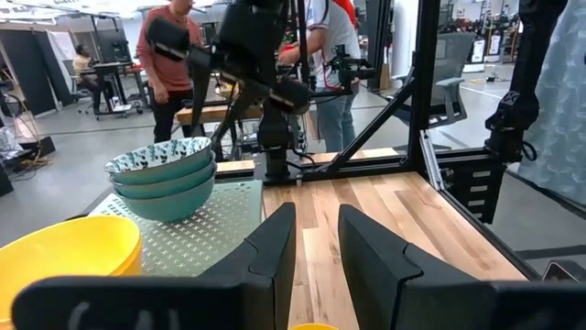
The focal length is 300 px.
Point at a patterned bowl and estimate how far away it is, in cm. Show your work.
Position in the image: (168, 209)
Opposite edges: (129, 209), (210, 193)
Apparent span = sqrt((210 - 129)**2 + (209 - 193)**2) = 83 px
Physical span ~ 9.1 cm
Distance from the camera = focal length * physical span / apparent span = 300 * 9.1 / 83 = 32.9 cm
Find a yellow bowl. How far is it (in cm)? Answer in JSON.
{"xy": [88, 246], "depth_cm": 28.3}
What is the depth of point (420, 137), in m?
0.752
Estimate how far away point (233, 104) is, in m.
0.347
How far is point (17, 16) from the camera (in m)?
4.553
